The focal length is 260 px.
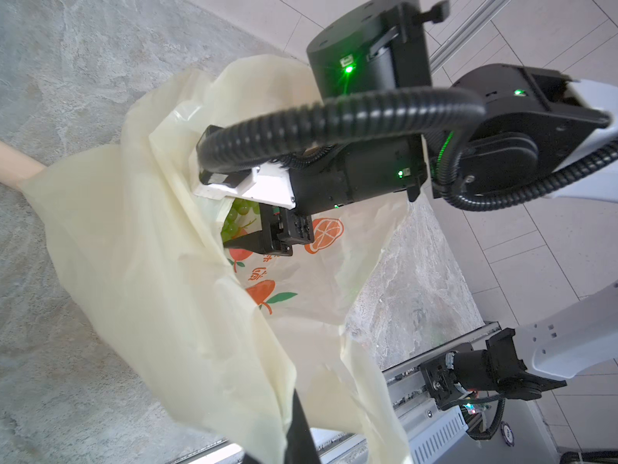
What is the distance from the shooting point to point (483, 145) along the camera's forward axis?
15.7 cm

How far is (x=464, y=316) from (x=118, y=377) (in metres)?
0.727

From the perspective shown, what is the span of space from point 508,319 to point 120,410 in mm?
868

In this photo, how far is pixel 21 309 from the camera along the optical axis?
0.187 metres

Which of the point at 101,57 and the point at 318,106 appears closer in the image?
the point at 318,106

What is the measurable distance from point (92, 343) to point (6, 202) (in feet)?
0.474

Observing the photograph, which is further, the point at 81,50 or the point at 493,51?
the point at 493,51

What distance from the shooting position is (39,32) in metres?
0.278

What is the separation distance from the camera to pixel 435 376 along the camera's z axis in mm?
484

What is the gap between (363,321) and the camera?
0.446 metres

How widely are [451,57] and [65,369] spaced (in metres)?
1.055

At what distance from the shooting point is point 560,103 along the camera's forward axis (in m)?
0.173

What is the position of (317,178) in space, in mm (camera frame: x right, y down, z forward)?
(5, -37, 194)

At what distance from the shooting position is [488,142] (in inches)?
6.20

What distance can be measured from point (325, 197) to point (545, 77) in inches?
5.81

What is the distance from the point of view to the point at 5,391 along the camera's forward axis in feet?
0.543

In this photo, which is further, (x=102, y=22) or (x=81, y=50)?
(x=102, y=22)

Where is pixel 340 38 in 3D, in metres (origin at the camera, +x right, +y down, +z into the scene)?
(0.016, -0.098, 0.146)

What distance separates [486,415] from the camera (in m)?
0.548

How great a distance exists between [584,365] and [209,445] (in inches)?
18.15

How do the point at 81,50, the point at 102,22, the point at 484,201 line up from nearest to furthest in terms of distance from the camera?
the point at 484,201 < the point at 81,50 < the point at 102,22

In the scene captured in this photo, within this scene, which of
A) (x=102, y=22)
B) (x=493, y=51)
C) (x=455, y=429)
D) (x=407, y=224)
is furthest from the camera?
(x=493, y=51)

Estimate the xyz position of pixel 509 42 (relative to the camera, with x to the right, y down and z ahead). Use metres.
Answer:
(0.495, -0.443, 0.733)
